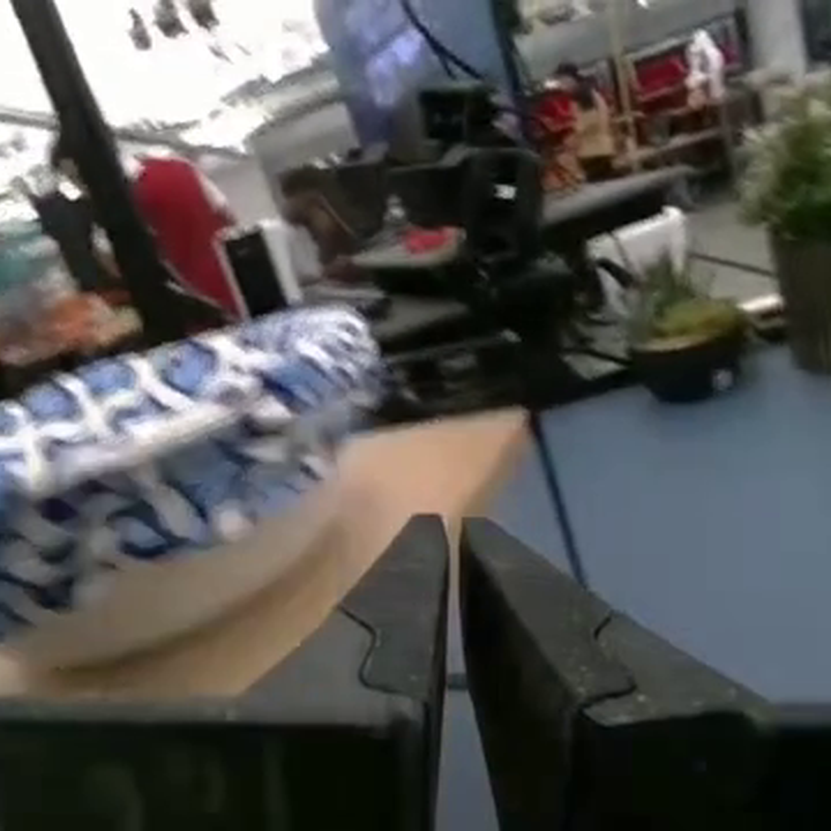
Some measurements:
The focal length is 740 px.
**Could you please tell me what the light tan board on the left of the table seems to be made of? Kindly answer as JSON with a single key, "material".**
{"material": "wood"}

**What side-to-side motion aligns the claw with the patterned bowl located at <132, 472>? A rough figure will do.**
left: 7 cm

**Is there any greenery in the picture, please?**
Yes, there is.

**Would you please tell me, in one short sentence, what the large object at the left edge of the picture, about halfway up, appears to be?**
It appears to be a blue and white patterned bowl.

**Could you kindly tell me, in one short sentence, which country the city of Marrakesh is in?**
Marrakesh is in Morocco.

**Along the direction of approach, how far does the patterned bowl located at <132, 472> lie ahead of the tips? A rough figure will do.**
7 cm

